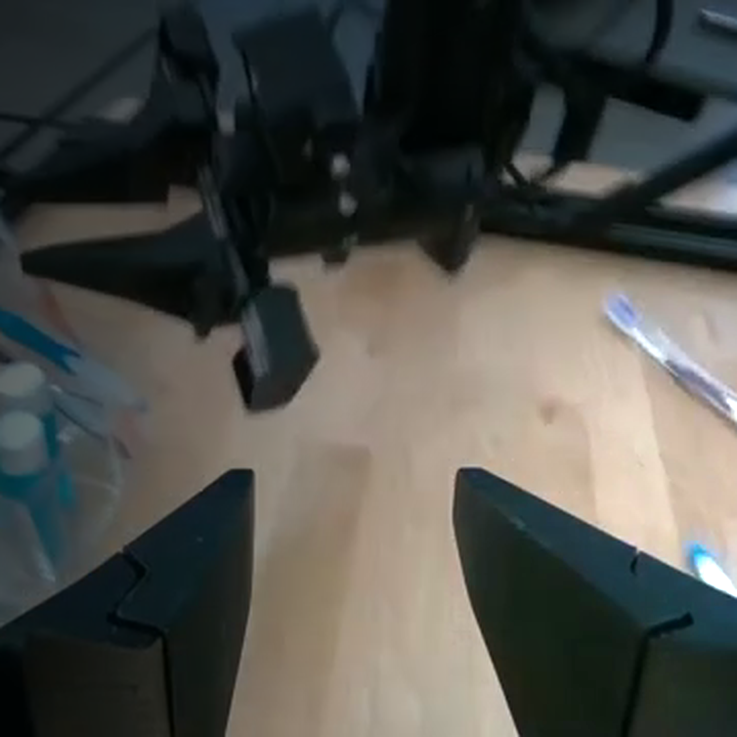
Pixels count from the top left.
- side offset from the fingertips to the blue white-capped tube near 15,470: 5.4 inches left.
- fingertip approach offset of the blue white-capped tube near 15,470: 6.8 inches.
